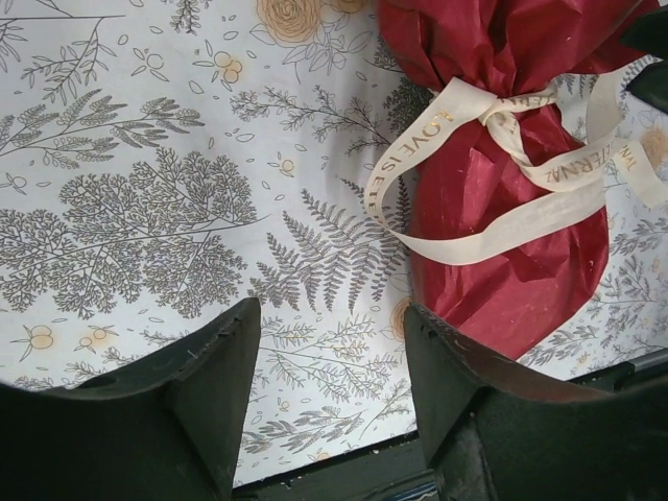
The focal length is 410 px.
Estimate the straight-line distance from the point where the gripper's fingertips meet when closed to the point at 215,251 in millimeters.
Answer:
137

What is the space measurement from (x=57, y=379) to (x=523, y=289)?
0.984ft

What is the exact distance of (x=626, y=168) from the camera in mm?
381

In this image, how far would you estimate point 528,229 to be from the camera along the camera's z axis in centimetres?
25.6

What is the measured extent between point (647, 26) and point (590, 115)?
0.18 meters

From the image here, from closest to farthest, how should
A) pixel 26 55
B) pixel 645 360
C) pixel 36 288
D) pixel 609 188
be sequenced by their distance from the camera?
pixel 26 55 < pixel 36 288 < pixel 609 188 < pixel 645 360

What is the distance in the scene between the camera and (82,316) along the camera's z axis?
0.24 metres

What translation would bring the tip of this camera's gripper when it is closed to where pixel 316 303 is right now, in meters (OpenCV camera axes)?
(-0.012, 0.016, 0.148)

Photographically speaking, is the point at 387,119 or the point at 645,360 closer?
the point at 387,119

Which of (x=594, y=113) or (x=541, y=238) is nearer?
(x=541, y=238)

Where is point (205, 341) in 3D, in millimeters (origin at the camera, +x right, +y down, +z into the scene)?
(-32, 21, 100)

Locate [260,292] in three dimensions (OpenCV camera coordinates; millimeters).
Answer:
(-52, 26, 280)

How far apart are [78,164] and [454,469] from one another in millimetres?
235

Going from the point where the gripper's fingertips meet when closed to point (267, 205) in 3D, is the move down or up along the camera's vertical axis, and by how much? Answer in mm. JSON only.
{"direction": "up", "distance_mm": 51}

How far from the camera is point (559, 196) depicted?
253 mm

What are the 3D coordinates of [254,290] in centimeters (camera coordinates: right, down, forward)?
(-5.5, 2.5, 27.7)

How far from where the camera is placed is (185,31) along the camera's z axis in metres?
0.22

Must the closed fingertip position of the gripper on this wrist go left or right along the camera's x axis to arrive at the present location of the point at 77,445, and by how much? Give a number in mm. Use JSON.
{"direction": "left", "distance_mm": 30}

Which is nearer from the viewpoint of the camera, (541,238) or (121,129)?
(121,129)

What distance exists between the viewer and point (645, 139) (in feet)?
1.25

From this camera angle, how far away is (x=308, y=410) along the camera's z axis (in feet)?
1.05

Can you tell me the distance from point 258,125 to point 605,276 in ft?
1.23

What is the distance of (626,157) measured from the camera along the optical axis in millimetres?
374

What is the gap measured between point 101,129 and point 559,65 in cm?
24.4

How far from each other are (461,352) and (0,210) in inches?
9.63

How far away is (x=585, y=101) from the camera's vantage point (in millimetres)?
343

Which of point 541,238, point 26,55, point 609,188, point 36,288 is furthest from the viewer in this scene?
point 609,188
